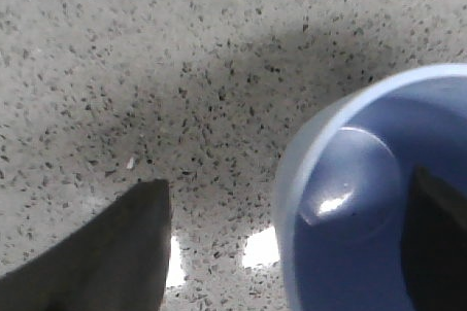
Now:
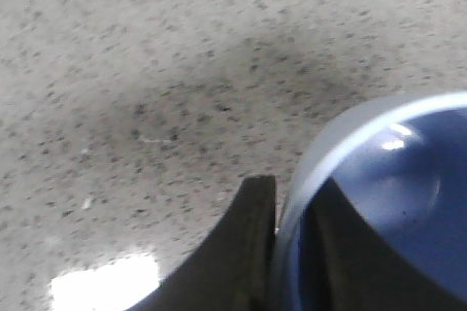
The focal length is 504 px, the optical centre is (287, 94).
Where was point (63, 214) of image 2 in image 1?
[106, 173]
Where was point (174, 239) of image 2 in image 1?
[221, 204]
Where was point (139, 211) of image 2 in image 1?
[185, 173]
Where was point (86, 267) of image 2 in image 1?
hidden
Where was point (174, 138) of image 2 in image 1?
[223, 97]
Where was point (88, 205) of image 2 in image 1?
[132, 165]
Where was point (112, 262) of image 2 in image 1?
hidden
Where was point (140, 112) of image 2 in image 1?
[188, 69]
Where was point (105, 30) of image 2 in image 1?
out of view
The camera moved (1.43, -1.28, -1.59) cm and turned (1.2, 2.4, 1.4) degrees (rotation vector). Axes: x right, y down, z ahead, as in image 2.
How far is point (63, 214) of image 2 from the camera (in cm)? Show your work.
In image 1: (106, 173)
Lens distortion: small
Without the rotation = (106, 173) rotated by (-1.2, -2.4, -1.4) degrees = (83, 190)
Parallax in y = 190 - 214 = -24 px
Pixels from centre = 190 - 94 = 96 px
Depth = (focal length * move down - pixels from centre * move ahead) / parallax = (504 * (-1.28) - 96 * (-1.59)) / (-24) = (-645.12 - (-152.64)) / (-24) = -492.48 / (-24) = 20.5 cm
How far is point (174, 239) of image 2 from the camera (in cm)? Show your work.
In image 1: (221, 204)
Lens distortion: small
Without the rotation = (221, 204) rotated by (-1.2, -2.4, -1.4) degrees = (202, 218)
Parallax in x = 202 - 174 = 28 px
Pixels from centre = 202 - 287 = -85 px
Depth = (focal length * move right - pixels from centre * move ahead) / parallax = (504 * 1.43 - (-85) * (-1.59)) / 28 = (720.72 - 135.15) / 28 = 585.57 / 28 = 20.9 cm
